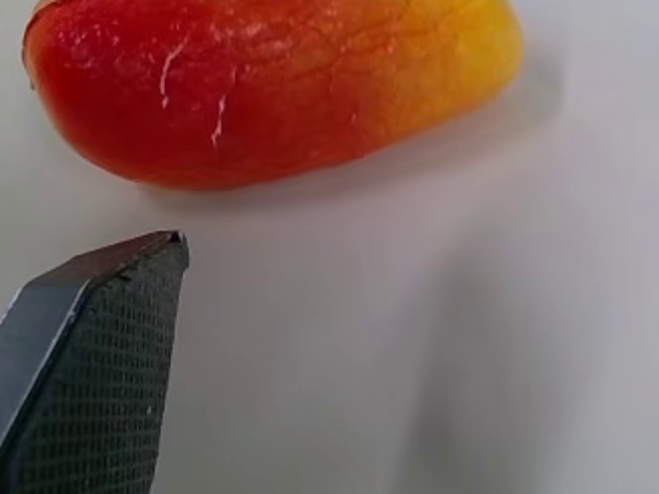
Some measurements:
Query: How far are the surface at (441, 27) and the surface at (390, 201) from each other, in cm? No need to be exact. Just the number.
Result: 4
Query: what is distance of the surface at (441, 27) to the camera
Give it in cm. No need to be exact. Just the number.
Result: 17
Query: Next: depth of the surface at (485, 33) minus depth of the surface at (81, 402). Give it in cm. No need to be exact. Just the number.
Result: 11
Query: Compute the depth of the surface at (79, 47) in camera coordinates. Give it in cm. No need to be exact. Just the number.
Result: 15
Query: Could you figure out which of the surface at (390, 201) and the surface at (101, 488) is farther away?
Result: surface at (390, 201)
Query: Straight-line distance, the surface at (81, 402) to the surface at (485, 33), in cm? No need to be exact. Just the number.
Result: 14
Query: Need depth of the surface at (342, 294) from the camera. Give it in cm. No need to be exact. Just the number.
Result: 16
